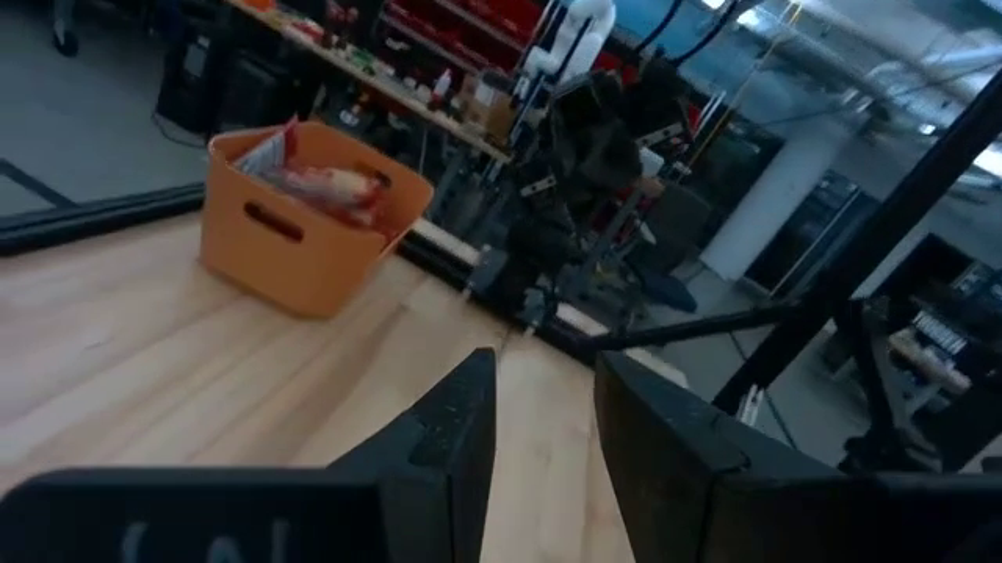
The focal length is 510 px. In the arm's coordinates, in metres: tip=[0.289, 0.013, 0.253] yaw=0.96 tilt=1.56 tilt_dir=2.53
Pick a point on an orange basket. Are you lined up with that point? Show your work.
Orange basket: at (287, 251)
Where the gripper would land if lowered straight down: below the image
Error right in the image ≈ -0.146 m
Error up in the image ≈ 0.355 m
Image right, in the arm's axes = (cos(yaw), sin(yaw)) = (cos(0.96), sin(0.96)) = (0.574, 0.819)
Image up, in the arm's axes = (-sin(yaw), cos(yaw)) = (-0.819, 0.574)
Move = error right × image right + error up × image up = -0.146 × (0.574, 0.819) + 0.355 × (-0.819, 0.574) = (-0.375, 0.084) m
Goal = tip + move = (0.289, 0.013) + (-0.375, 0.084) = (-0.086, 0.097) m
Distance to move = √((-0.375)² + 0.084²) = 0.384 m
Lined up (within 0.02 m)? 0.384 ≥ 0.02, so no
